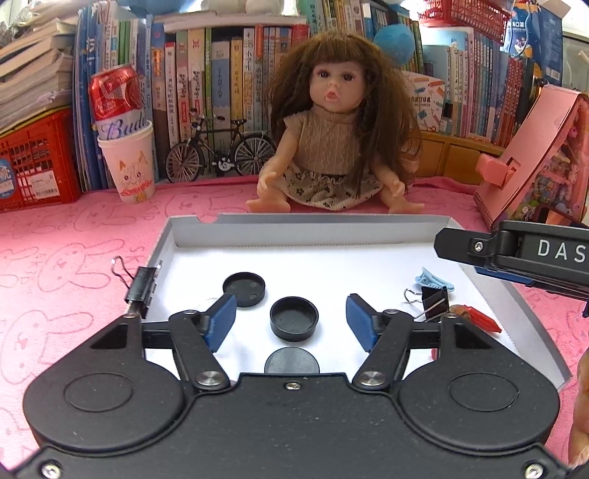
(1) how far apart the doll at x=331, y=147 and the red can at x=115, y=93
Solution: about 274 mm
(2) Is it more than 600 mm from the camera to the doll at x=331, y=147? (yes/no)
Solution: no
(3) Between pixel x=469, y=184 and the model bicycle at x=221, y=151, how far is it?
Solution: about 452 mm
(4) What's the camera depth reading for the red clip at x=479, y=318?
Solution: about 186 mm
